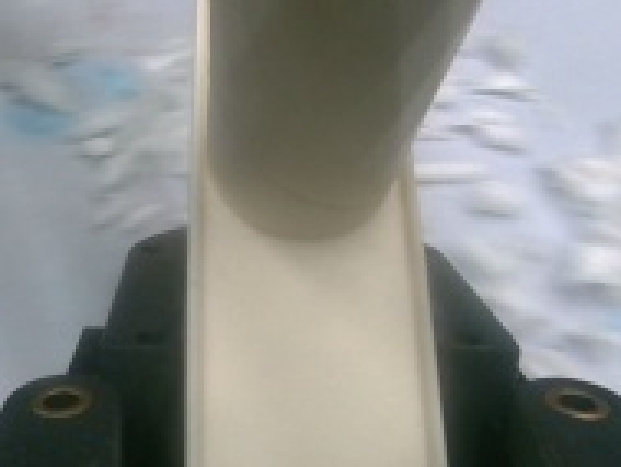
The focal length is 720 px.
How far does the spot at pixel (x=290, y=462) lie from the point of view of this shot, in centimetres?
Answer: 7.3 cm.
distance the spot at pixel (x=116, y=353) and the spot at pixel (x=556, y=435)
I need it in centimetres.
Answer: 4.6 cm.
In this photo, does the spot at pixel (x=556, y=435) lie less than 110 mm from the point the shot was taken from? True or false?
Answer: True.
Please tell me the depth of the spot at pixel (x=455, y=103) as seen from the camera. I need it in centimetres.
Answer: 29.8 cm.
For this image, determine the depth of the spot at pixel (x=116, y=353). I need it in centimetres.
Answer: 7.9 cm.
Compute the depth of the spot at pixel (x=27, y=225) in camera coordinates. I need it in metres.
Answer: 0.235 m.
